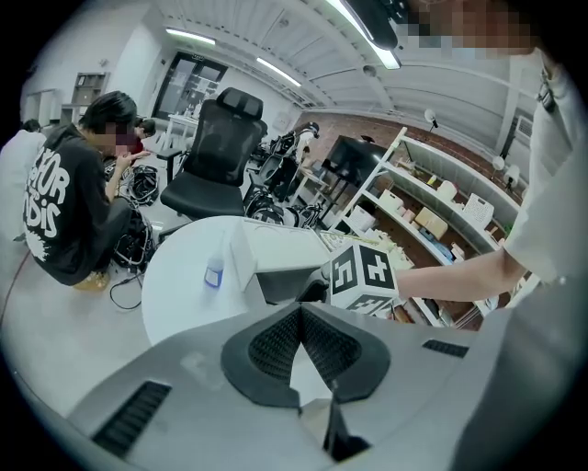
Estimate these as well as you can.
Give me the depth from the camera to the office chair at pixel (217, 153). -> approx. 0.84 metres
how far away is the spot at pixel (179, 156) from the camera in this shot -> approx. 1.33 metres
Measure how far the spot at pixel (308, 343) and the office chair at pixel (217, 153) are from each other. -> approx. 1.17 metres
